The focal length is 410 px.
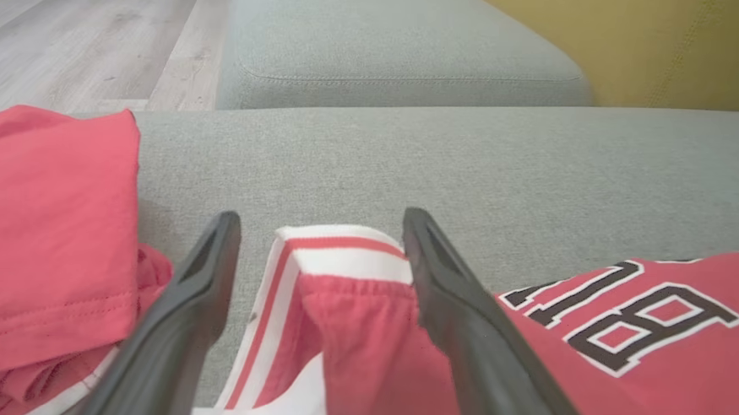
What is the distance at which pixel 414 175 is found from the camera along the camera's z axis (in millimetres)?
300

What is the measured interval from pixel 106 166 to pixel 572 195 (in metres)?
0.289

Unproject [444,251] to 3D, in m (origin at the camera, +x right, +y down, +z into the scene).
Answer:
(0.016, 0.009, 0.091)

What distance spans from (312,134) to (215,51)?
4.328ft

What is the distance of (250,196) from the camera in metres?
0.262

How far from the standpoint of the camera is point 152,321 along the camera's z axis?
0.226 ft

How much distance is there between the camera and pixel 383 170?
0.302m

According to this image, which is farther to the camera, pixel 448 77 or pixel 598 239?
pixel 448 77

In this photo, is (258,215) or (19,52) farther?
(19,52)

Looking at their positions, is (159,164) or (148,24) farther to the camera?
(148,24)

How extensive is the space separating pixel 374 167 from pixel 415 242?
21.2cm

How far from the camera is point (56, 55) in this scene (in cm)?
127.4

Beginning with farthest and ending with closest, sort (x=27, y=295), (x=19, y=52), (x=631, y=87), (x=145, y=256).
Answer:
(x=19, y=52) > (x=631, y=87) > (x=145, y=256) > (x=27, y=295)

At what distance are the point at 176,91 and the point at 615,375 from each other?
1.269 meters

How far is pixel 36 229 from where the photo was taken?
0.160 m

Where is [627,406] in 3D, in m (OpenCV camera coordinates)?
(0.089, 0.069, 0.154)

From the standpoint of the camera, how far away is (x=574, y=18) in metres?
0.733

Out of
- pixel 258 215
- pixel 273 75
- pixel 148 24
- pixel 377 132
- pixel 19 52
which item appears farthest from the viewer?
pixel 148 24

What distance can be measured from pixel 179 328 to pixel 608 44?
30.59 inches

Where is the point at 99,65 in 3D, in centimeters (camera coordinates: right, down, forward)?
(-90.0, -47.6, 125.0)

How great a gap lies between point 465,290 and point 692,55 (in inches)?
27.22

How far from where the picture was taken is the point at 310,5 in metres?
0.688

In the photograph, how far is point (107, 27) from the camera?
1.532 m
